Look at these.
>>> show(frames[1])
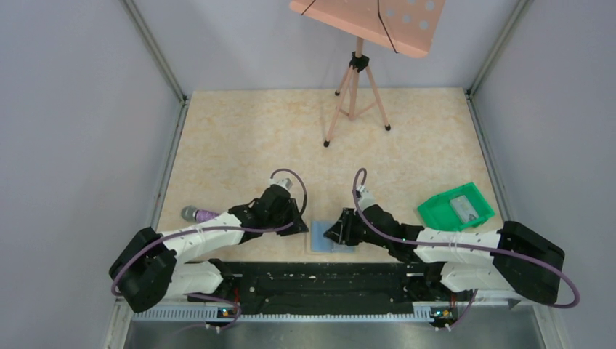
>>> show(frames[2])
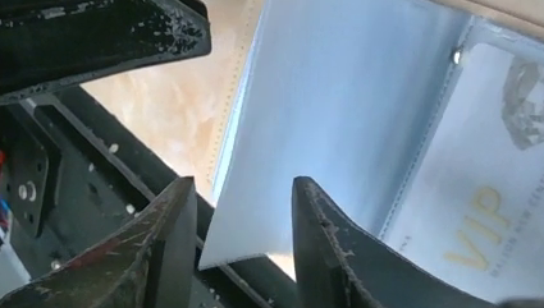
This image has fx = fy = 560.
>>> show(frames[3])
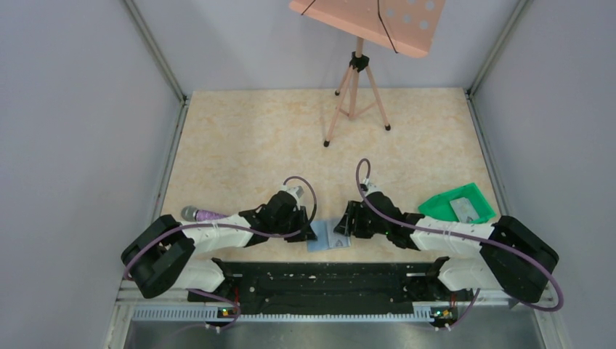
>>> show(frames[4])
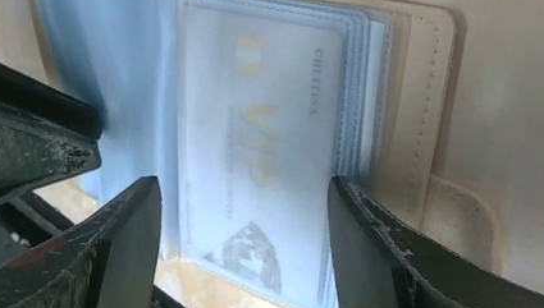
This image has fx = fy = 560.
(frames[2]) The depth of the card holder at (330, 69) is 187 millimetres.
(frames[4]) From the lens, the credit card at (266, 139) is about 163 millimetres away.
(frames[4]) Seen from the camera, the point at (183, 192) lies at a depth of 192 millimetres.
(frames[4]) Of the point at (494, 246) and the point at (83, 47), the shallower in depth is the point at (494, 246).
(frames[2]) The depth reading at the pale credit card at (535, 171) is 157 millimetres.
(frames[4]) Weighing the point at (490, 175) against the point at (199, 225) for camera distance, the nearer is the point at (490, 175).
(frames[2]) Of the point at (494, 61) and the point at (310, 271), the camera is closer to the point at (310, 271).
